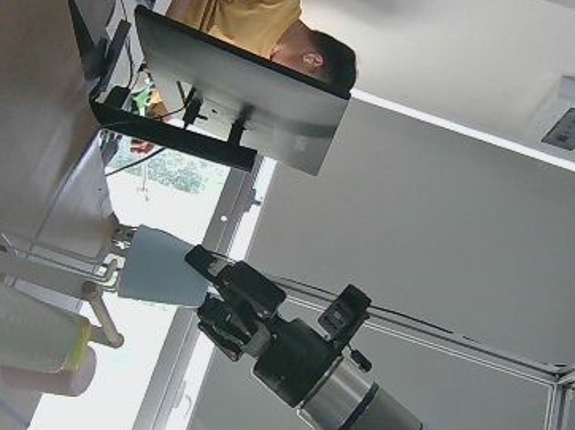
What's the camera depth reading for the spot at pixel x=455, y=189 (m)?
The depth is 2.93 m.
Taking depth into account, what's the distance between the spot at pixel x=464, y=265 and the spot at pixel x=32, y=115 (m)?
Estimated: 2.21 m.
Which one's further back, the spot at pixel x=464, y=265 or the spot at pixel x=100, y=176?
The spot at pixel x=464, y=265, by depth.
How far is the spot at pixel x=32, y=115 from where the picture was taken (m)?
0.85 m, roughly.
What's the spatial distance between the spot at pixel x=100, y=176 and the spot at pixel x=266, y=72 (m)?
Just about 0.37 m.
Depth estimate for the spot at pixel x=266, y=72, please. (in m)
1.01 m from the camera.
Could you estimate how far the spot at pixel x=569, y=249 is from the camera (m)?
Somewhere near 2.88 m.
